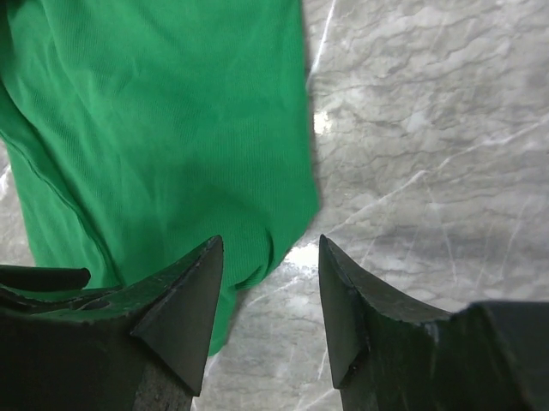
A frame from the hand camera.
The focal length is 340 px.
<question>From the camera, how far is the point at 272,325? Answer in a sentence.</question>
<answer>From the viewpoint of this photo, the point at 272,325 is 243 mm away.</answer>
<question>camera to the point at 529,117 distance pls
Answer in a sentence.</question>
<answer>From where the picture was taken, the point at 529,117 is about 176 mm away.</answer>
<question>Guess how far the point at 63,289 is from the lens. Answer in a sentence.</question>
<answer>The range from the camera to the point at 63,289 is 240 mm.</answer>
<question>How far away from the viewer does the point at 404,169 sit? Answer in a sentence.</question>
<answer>The point at 404,169 sits 200 mm from the camera.</answer>
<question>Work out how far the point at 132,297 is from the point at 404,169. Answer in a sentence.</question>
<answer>The point at 132,297 and the point at 404,169 are 167 mm apart.</answer>
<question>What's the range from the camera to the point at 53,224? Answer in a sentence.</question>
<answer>The z-distance from the camera to the point at 53,224 is 301 mm.</answer>
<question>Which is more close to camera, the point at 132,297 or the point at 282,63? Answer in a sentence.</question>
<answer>Between the point at 132,297 and the point at 282,63, the lens is nearest to the point at 132,297.</answer>
